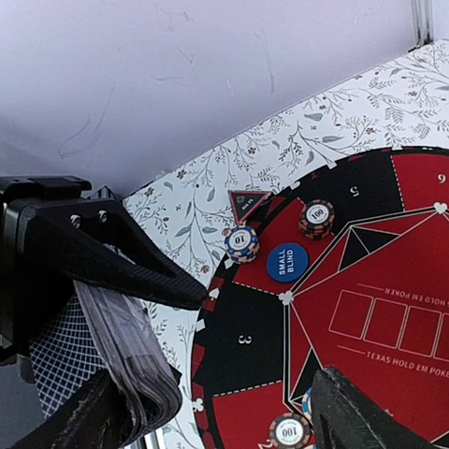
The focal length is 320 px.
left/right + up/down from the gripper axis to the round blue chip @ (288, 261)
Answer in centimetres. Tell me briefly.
Go 8.6 cm to the right and 10.1 cm down.
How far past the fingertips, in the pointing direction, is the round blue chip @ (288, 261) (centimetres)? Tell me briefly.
About 23.7 cm.
